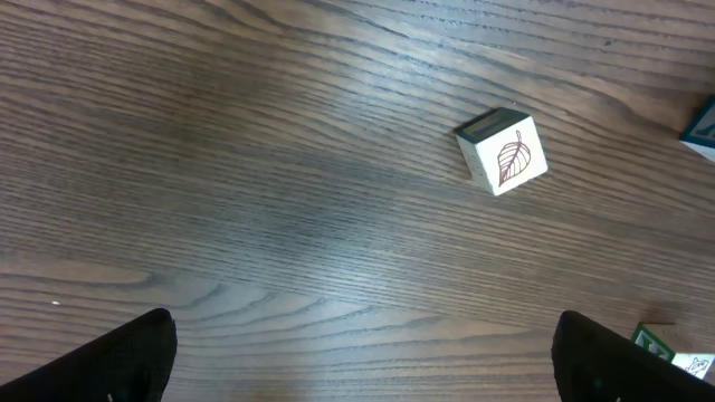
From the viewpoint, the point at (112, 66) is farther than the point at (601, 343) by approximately 97 millimeters.
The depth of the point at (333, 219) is 212 millimeters.
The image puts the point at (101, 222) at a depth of 201 millimeters.
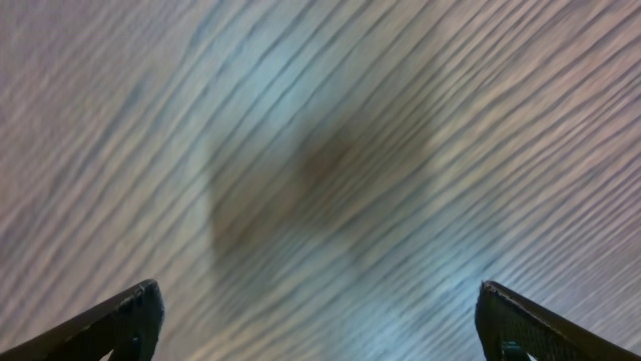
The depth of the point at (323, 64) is 159 millimeters.
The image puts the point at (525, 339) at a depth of 74 millimeters.
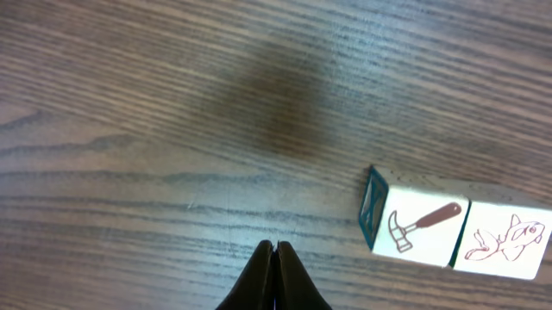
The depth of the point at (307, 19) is 122 millimeters.
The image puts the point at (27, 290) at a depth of 169 millimeters.
